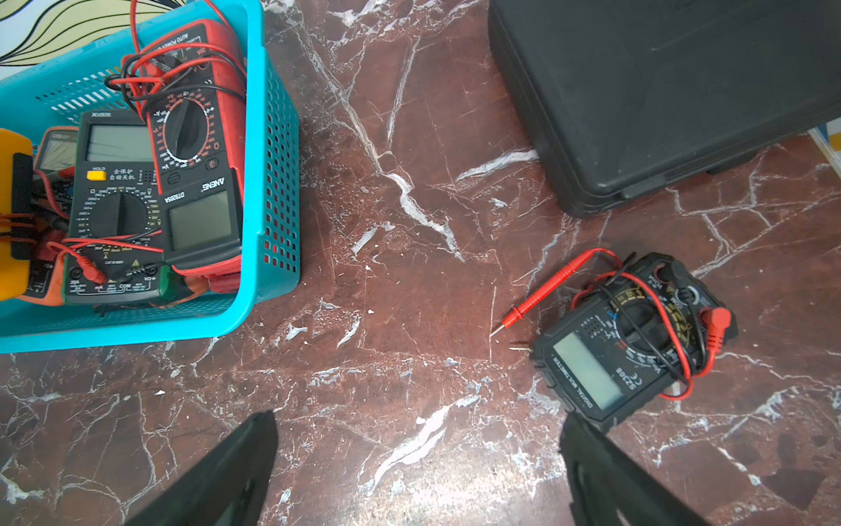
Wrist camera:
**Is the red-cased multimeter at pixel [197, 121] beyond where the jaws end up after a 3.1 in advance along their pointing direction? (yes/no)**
yes

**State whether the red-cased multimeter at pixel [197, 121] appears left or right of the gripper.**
left

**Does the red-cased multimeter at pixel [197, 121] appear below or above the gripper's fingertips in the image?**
above

